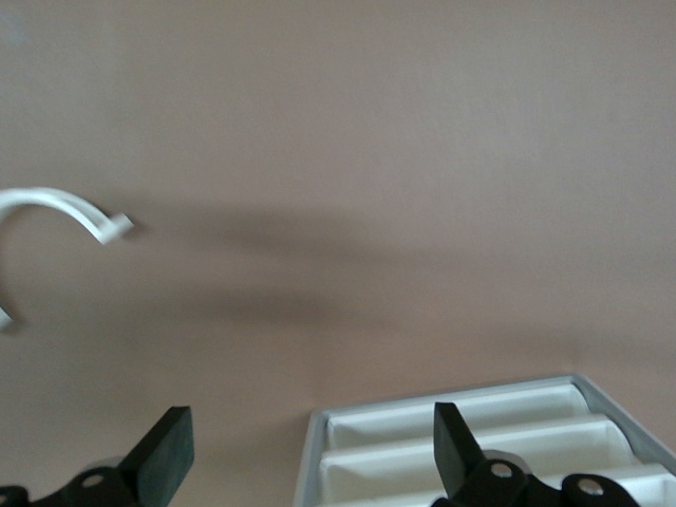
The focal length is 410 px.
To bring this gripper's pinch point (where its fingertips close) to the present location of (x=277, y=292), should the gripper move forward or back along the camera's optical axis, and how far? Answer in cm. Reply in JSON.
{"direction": "forward", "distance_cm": 24.7}

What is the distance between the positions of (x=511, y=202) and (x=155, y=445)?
359 mm

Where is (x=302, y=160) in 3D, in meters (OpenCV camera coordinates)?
(-0.036, -0.091, 0.382)

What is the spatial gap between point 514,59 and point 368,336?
29.1 cm

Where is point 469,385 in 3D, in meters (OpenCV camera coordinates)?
(0.135, 0.133, 0.428)

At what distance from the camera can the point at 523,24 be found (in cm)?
35.2

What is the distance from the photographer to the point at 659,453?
29.1 cm

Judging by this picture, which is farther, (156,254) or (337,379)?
(337,379)

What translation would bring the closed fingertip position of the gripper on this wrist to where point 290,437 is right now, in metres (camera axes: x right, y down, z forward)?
(-0.045, 0.135, 0.284)

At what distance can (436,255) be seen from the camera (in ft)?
1.309

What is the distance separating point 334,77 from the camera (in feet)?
1.199

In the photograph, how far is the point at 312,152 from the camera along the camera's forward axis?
38.0cm

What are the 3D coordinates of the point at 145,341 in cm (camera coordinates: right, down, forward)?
(-20.5, 8.8, 42.6)

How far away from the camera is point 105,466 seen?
0.110 metres

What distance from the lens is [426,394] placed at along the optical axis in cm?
42.5

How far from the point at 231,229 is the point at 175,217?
0.183 feet

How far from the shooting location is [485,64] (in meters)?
0.360

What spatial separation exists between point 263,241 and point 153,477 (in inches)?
11.52

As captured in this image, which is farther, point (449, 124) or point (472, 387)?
point (472, 387)

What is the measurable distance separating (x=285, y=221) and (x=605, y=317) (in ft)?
1.092

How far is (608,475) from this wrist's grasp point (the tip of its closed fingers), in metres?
0.237

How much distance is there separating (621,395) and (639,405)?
0.074 ft

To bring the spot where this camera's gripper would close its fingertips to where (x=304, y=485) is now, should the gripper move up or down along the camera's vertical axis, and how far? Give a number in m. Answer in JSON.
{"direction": "down", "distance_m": 0.119}

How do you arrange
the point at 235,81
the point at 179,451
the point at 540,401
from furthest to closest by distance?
1. the point at 540,401
2. the point at 235,81
3. the point at 179,451

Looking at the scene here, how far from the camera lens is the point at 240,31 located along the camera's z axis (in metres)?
0.358

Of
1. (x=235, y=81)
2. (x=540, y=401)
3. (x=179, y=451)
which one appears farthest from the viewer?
(x=540, y=401)
